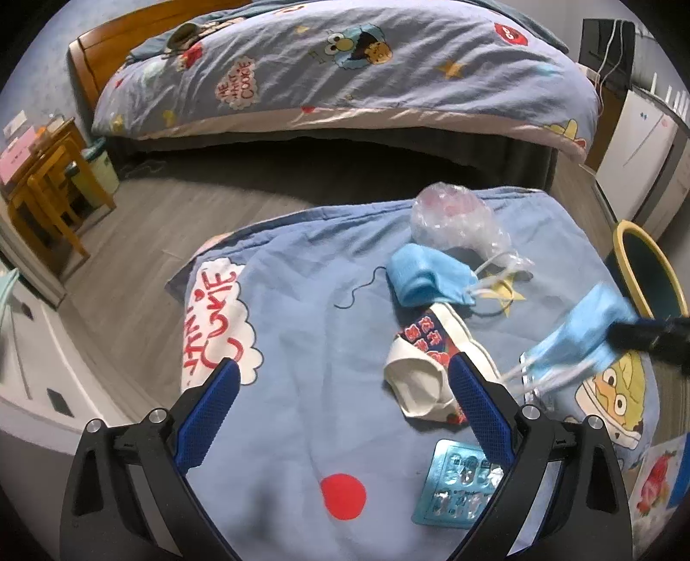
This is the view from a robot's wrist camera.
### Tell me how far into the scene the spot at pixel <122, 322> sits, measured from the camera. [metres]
0.489

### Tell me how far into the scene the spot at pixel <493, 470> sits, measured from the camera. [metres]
0.136

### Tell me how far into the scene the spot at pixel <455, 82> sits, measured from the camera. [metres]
0.340

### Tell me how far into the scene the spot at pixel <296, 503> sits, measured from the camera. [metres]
0.135

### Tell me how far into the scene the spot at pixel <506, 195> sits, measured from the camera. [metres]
0.300

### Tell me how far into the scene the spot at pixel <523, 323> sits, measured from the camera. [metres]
0.209

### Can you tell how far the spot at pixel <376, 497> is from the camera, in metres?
0.139

